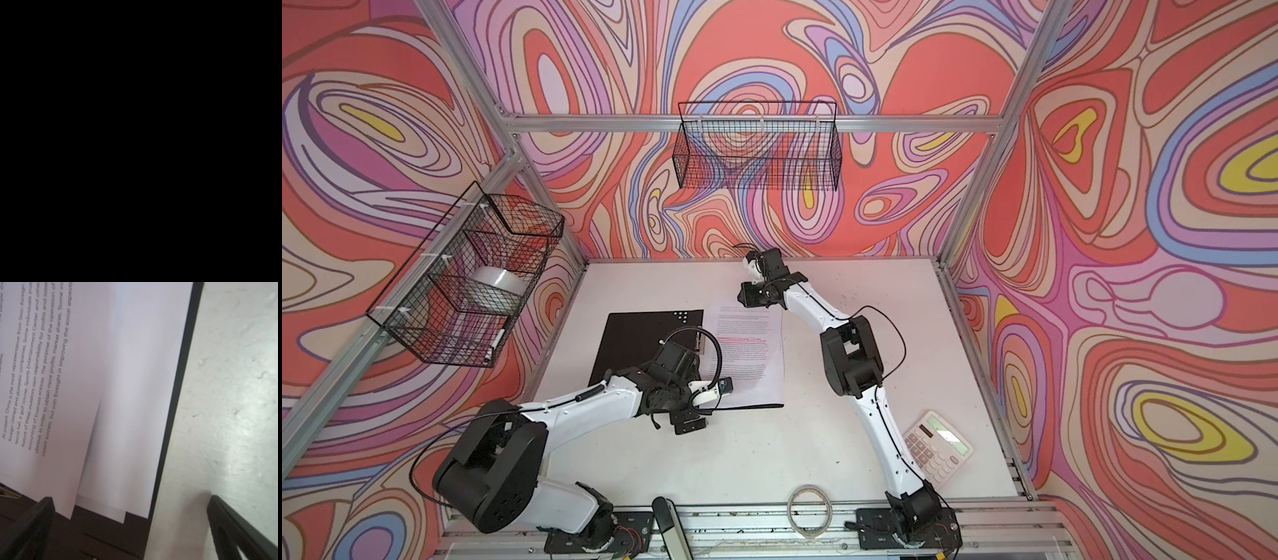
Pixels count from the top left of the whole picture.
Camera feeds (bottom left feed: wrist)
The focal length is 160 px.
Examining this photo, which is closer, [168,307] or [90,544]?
[168,307]

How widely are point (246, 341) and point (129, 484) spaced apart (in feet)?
0.337

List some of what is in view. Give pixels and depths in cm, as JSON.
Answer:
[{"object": "bare white table", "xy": [265, 403], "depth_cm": 8.8}, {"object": "files", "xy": [48, 378], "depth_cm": 10.5}]

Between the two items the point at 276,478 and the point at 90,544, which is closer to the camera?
the point at 276,478

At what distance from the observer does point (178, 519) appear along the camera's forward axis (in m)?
0.104

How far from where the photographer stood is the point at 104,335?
3.74 inches

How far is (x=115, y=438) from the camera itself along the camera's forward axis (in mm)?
102

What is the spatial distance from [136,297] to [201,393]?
0.210 ft

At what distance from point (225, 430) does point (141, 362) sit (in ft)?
0.199

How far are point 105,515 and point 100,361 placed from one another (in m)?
0.101

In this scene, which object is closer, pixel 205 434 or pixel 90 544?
pixel 205 434

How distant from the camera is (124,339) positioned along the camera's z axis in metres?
0.093

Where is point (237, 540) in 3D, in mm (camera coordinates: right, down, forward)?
(44, 51, 75)

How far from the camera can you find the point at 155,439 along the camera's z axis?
9.8 cm

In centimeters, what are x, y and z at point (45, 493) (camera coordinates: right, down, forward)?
(-7.4, 5.3, 11.8)

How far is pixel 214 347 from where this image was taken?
88 mm

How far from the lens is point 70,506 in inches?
4.53

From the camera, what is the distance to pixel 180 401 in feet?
0.309
